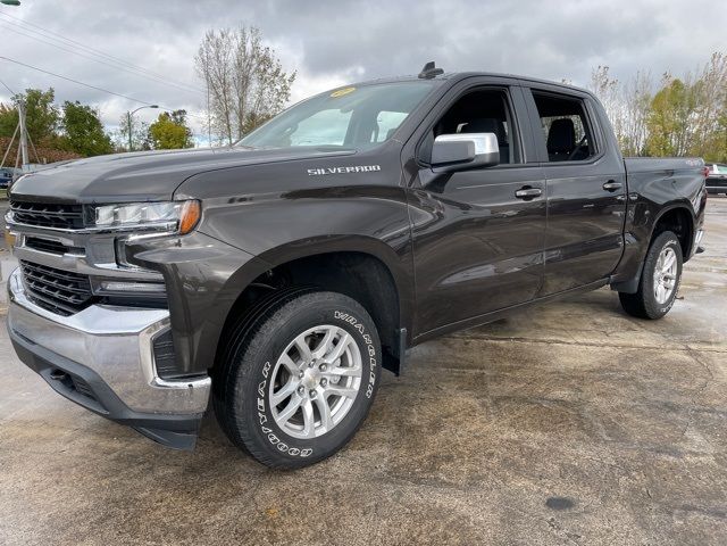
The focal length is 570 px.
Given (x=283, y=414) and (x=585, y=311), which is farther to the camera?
(x=585, y=311)

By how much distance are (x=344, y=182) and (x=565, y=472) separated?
163 centimetres

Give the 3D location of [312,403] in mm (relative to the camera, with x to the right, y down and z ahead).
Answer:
(-235, 605, 2648)

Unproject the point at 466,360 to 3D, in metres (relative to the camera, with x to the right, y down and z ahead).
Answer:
(0.73, 0.61, 4.03)

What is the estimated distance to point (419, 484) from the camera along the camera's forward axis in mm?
2471

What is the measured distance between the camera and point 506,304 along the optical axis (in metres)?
3.46

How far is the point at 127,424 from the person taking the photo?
2211mm

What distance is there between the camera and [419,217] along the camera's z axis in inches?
110

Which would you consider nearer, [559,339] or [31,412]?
[31,412]

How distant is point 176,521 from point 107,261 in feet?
3.44

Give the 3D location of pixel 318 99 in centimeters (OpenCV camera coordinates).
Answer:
(-30, -117, 384)

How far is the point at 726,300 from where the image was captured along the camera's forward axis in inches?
232

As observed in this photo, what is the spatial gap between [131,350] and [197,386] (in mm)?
275

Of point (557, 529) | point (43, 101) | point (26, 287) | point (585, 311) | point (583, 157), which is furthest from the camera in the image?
point (43, 101)

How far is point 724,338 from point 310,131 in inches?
146

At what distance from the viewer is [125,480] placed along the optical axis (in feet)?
8.27

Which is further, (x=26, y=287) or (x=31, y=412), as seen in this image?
(x=31, y=412)

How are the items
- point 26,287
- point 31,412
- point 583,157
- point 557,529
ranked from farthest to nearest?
1. point 583,157
2. point 31,412
3. point 26,287
4. point 557,529

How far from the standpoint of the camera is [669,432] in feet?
9.65

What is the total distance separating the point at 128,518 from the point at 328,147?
75.1 inches

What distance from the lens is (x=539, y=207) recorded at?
3438 mm

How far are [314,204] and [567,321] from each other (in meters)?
3.40

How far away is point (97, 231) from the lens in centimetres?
212
